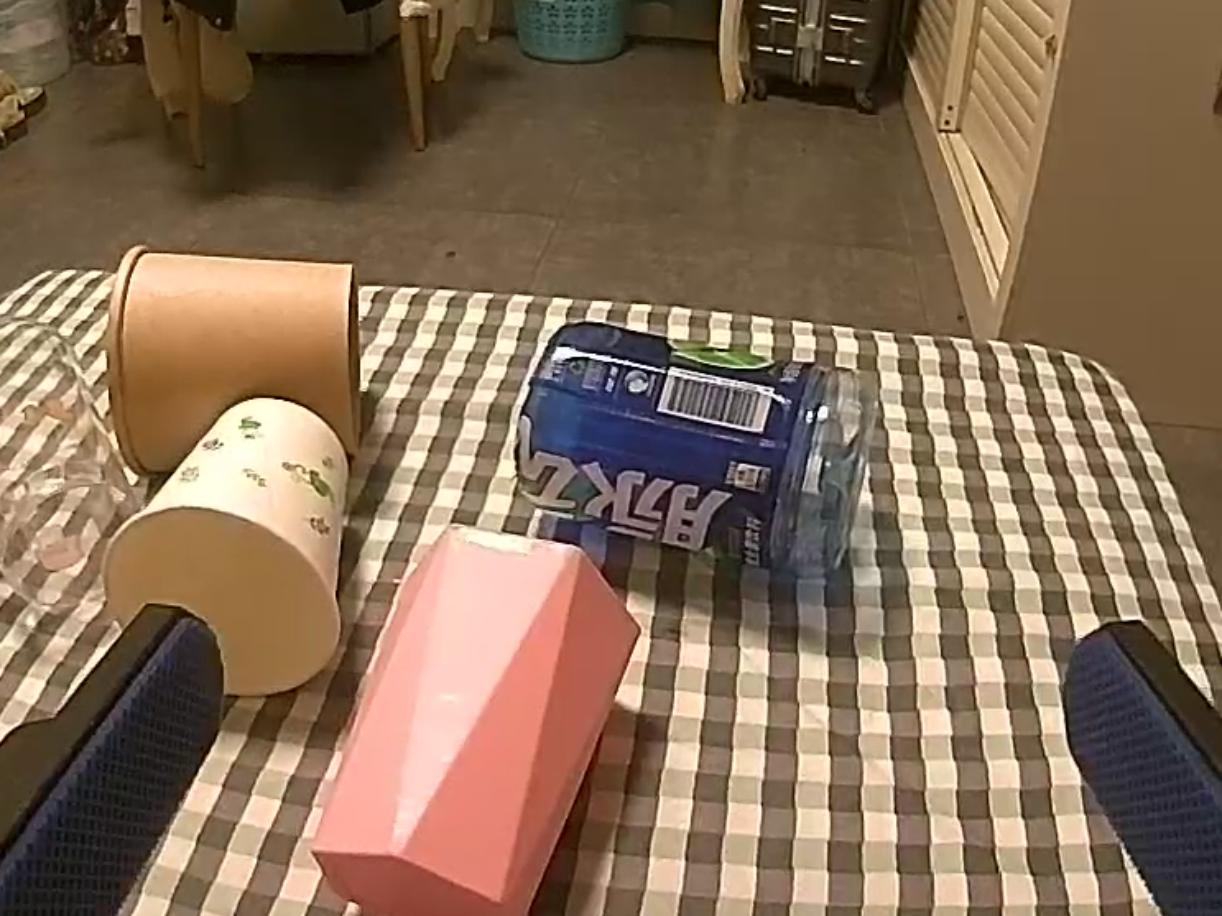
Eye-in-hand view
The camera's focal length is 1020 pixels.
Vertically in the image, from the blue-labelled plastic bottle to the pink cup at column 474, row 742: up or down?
down
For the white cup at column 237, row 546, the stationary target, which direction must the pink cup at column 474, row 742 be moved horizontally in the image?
left
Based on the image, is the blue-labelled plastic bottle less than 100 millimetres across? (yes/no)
yes
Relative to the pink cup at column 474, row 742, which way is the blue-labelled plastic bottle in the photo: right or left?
right
